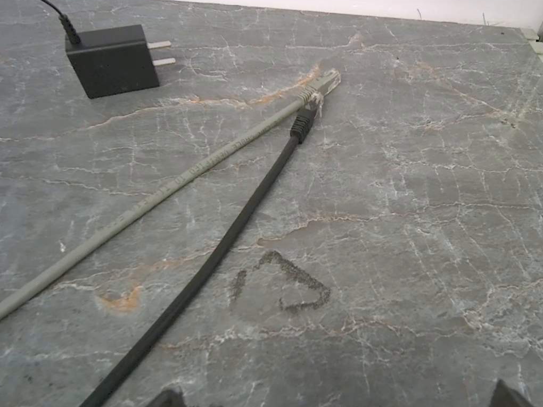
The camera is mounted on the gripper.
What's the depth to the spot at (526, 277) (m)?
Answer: It's roughly 0.174 metres from the lens.
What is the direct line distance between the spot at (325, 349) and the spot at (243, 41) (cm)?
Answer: About 26.7 centimetres apart.
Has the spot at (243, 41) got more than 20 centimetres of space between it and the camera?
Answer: Yes.
